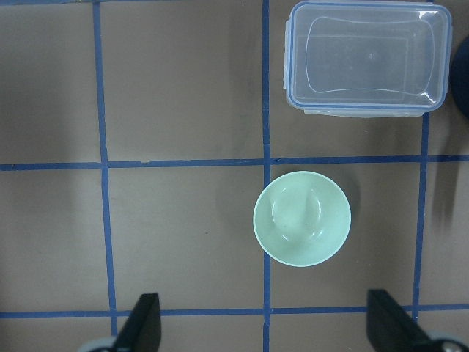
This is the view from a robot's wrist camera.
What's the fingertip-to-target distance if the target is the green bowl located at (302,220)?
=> 37.1 centimeters.
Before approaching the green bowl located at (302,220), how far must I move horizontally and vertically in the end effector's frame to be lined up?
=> 8.8 centimeters to the right, 4.3 centimeters down.
